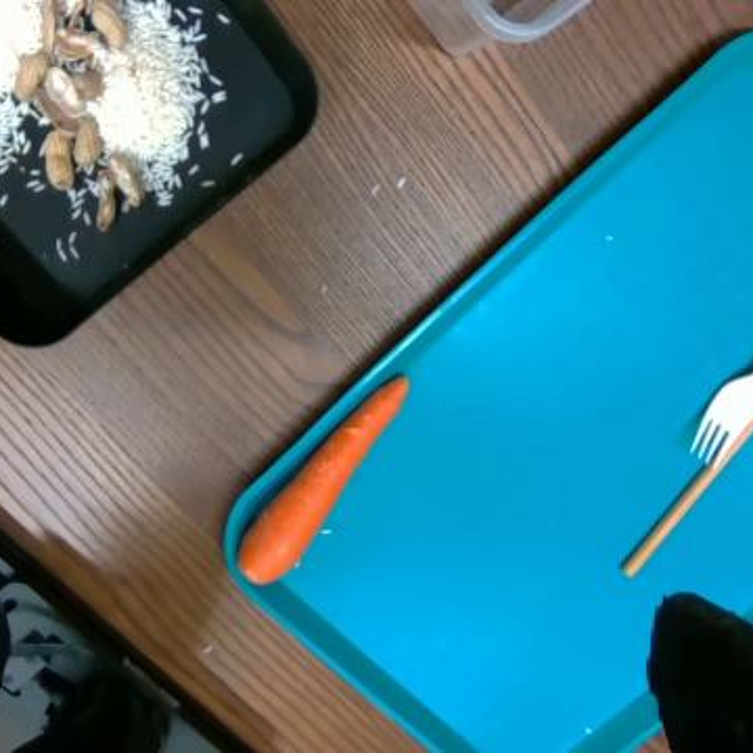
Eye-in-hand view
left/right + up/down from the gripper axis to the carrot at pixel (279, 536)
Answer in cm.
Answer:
The sideways and vertical offset from the gripper's axis to the carrot at pixel (279, 536) is 2.7 centimetres to the left and 16.1 centimetres down.
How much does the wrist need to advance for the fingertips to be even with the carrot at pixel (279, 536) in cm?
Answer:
Still 21.5 centimetres.
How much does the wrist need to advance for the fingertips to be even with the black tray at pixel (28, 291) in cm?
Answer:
Still 25.5 centimetres.
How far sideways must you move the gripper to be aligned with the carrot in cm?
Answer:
Just about 2.7 centimetres to the left.
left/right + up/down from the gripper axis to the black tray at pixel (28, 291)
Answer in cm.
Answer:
Shift 15.3 centimetres to the left and 3.9 centimetres down.
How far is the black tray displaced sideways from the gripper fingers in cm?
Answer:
It comes to 15.3 centimetres to the left.
